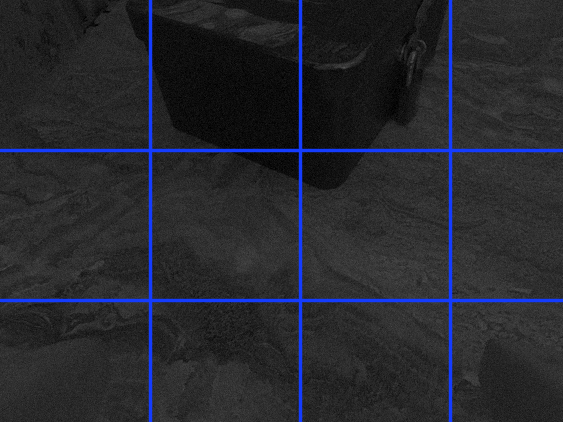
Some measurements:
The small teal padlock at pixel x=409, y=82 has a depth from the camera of 212 mm.
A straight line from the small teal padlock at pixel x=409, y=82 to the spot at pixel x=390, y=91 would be 14 mm long.
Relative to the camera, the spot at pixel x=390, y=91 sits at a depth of 208 mm.
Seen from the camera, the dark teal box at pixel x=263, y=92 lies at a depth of 175 mm.
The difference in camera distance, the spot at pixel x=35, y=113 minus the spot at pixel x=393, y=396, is 124 mm.
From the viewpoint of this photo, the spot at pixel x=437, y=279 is 169 mm away.
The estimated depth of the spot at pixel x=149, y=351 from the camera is 153 mm.
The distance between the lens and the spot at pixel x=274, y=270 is 175 mm.
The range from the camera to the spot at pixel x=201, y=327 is 159 mm.
